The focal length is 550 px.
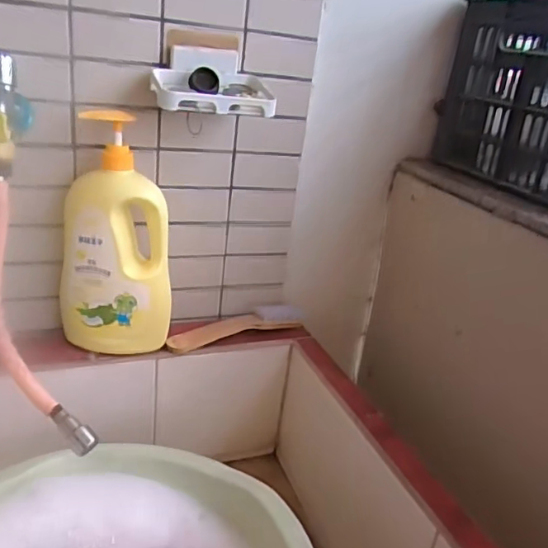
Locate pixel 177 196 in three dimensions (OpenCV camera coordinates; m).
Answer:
(-0.127, -0.102, 0.722)

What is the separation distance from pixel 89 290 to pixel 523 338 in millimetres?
505

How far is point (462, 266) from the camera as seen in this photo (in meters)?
0.711

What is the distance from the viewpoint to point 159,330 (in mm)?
691

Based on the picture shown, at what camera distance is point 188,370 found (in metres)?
0.727

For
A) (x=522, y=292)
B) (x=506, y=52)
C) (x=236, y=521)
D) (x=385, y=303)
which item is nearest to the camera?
(x=236, y=521)

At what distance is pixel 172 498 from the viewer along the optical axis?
0.554 m

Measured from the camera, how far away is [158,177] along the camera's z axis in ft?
2.286

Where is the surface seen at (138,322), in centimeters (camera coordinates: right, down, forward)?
(-16.4, 5.8, 66.6)

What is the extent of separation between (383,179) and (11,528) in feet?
2.092

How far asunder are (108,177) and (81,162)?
0.049 meters

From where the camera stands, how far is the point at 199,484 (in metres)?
0.556

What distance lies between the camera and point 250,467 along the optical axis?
835 mm

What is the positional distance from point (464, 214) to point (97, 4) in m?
0.491

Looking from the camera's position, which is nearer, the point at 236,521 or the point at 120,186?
the point at 236,521

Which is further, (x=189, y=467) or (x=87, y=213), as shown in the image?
(x=87, y=213)

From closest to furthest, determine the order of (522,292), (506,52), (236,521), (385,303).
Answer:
(236,521) → (522,292) → (506,52) → (385,303)

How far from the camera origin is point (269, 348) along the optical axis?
77.6cm

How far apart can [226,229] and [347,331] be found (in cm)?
30.1

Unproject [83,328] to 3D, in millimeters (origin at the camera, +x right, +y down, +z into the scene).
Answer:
(-230, 66, 666)

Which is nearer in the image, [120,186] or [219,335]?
[120,186]

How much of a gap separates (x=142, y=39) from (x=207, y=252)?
278 mm

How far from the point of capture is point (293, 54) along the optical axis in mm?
703
